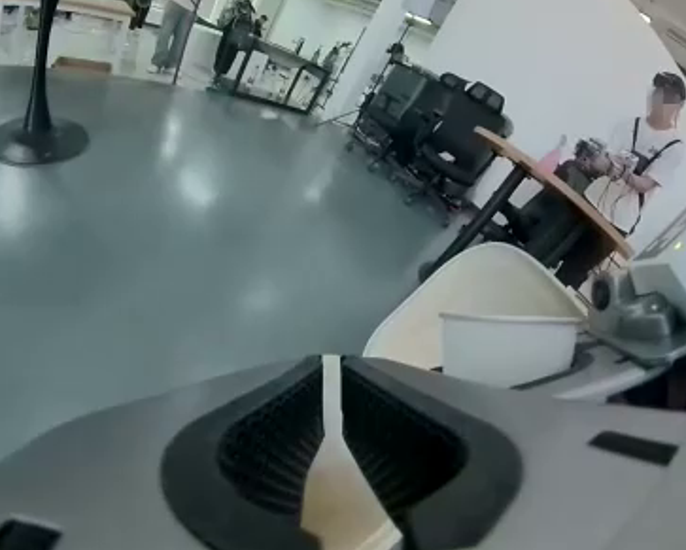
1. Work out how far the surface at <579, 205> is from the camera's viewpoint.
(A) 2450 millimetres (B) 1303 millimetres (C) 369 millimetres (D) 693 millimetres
D
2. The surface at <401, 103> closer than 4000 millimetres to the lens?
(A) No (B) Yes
B
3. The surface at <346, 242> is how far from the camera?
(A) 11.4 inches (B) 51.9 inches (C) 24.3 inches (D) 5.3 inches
B
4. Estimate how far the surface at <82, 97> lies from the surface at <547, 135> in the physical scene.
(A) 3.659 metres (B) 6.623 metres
A
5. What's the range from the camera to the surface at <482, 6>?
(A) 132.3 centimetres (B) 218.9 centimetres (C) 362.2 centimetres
B
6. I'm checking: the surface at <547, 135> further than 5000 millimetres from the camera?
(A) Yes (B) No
B
